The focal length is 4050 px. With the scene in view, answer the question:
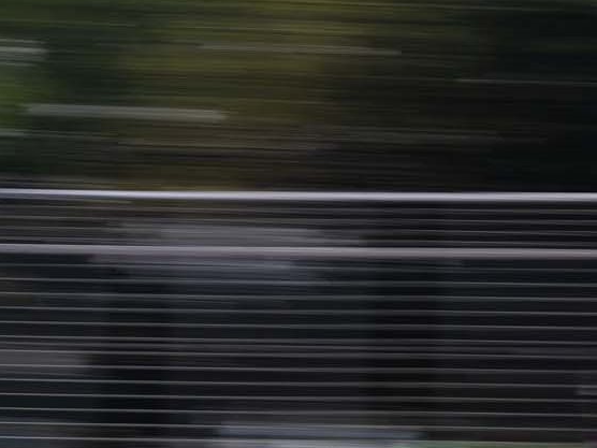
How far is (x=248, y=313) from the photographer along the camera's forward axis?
21.4m

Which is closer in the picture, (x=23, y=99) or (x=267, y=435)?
(x=267, y=435)

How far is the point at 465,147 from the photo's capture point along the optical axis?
30268 mm

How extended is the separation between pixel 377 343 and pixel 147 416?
1.26 m

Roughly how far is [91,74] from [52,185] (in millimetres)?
1069

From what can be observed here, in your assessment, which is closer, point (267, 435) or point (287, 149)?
point (267, 435)

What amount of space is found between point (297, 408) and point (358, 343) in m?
0.47

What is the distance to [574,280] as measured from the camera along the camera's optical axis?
21.3 metres

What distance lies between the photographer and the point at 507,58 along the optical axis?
99.0 feet

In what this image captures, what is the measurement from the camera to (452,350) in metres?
21.3

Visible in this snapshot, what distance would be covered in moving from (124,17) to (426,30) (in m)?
2.26

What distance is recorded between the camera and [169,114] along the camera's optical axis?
98.7 ft

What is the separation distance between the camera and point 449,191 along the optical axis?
96.1 feet

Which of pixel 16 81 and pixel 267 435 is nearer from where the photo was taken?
pixel 267 435

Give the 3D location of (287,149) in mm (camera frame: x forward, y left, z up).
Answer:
(30202, 83, 551)

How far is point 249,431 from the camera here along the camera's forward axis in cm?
2128

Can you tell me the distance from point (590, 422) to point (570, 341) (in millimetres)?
477

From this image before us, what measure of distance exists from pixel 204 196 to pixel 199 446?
4.55ft

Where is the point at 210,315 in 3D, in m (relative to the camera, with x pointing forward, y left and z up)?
(21.43, 0.46, -0.48)

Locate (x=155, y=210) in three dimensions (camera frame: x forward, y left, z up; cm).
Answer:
(2167, 76, 7)

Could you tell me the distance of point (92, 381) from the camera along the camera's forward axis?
70.1ft
